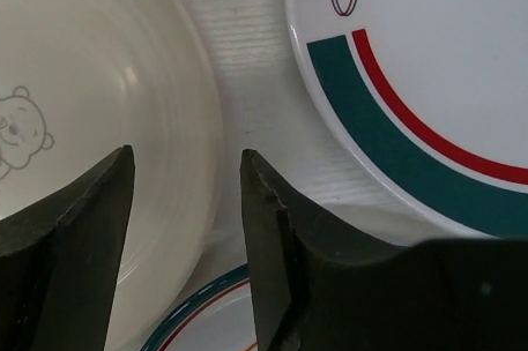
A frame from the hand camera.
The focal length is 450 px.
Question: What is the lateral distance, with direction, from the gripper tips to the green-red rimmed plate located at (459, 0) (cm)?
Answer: For the green-red rimmed plate located at (459, 0): 10.3 cm to the right.

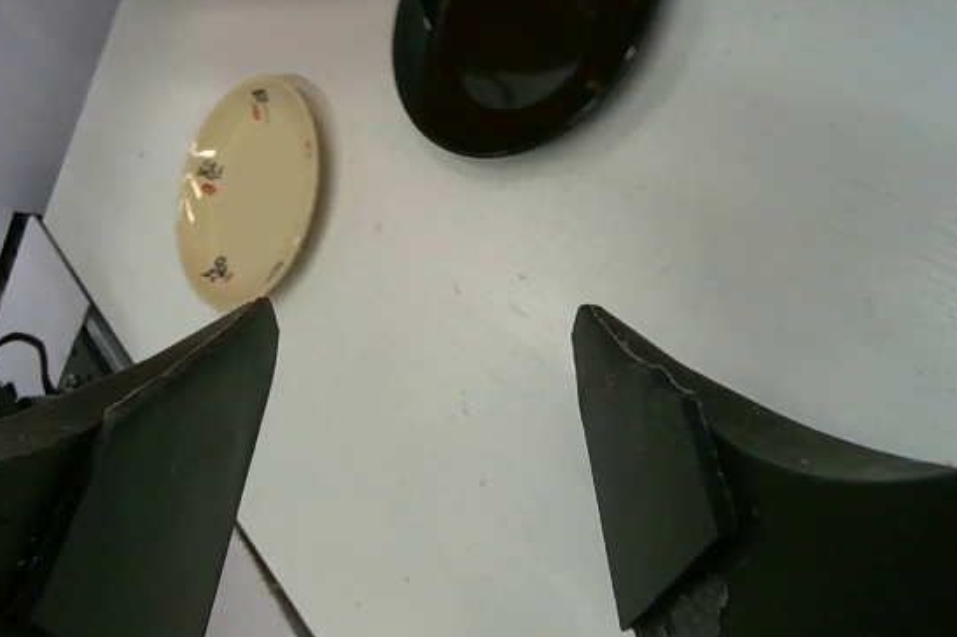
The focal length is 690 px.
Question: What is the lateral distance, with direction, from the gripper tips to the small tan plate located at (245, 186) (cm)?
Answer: For the small tan plate located at (245, 186): 13.3 cm to the left.

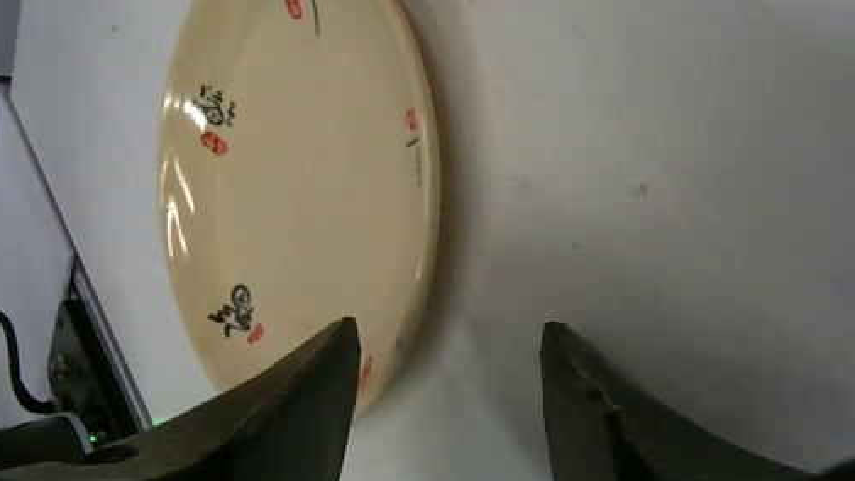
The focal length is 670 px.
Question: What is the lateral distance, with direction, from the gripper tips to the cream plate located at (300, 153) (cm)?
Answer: For the cream plate located at (300, 153): 5.0 cm to the left.

